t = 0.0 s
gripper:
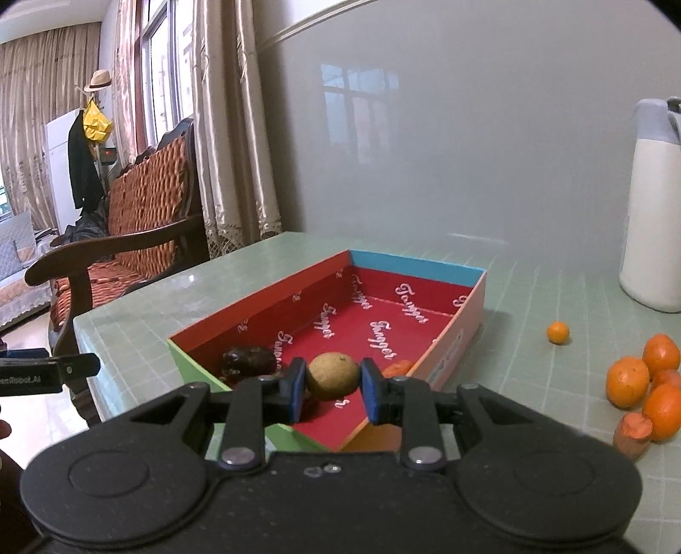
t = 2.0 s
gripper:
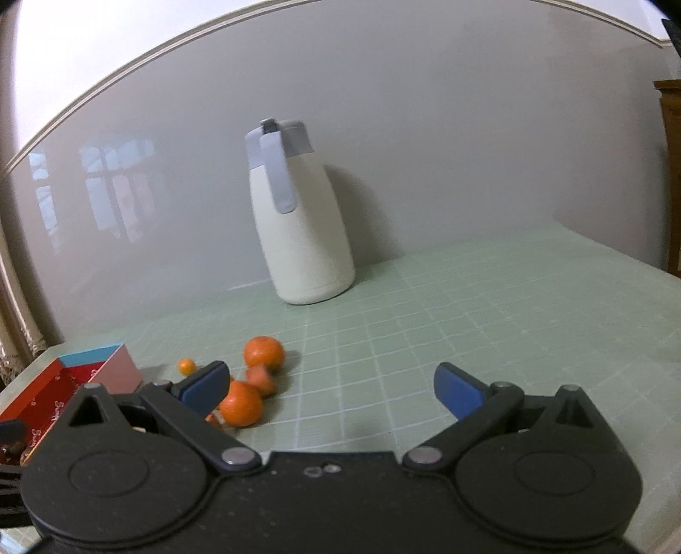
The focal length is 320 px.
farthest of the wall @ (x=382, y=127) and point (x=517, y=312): wall @ (x=382, y=127)
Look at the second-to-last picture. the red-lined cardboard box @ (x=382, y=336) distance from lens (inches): 11.9
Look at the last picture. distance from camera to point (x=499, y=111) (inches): 18.8
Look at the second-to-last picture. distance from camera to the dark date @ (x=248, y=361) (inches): 9.2
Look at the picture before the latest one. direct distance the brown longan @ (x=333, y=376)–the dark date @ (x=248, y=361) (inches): 5.2
